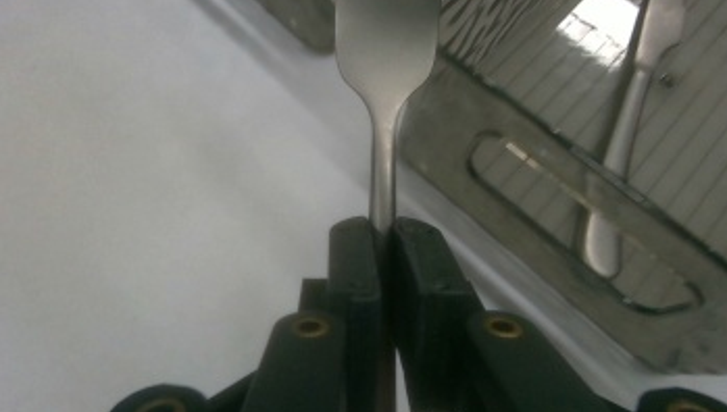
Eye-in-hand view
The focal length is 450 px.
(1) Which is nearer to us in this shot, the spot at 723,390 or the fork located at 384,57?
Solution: The fork located at 384,57
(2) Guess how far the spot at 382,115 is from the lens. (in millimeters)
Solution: 93 millimeters
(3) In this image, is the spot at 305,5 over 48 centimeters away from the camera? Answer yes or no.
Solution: No
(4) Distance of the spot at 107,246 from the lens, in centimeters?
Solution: 19 centimeters
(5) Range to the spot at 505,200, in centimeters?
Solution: 17 centimeters
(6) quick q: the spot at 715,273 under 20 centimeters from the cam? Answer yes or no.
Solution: Yes
